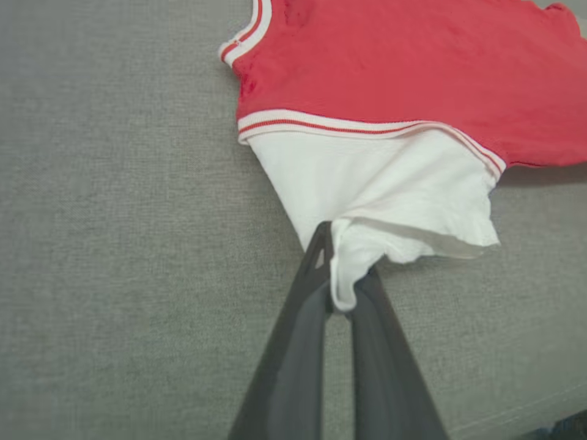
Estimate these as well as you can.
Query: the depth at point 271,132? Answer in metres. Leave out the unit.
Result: 0.175
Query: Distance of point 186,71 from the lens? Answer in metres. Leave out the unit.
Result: 0.207
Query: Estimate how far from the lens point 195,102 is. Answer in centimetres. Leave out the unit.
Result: 19.7
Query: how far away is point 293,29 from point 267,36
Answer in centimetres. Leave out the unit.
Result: 2.7
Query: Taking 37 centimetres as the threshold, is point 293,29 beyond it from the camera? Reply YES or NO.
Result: NO
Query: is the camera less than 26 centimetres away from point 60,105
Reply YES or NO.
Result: YES
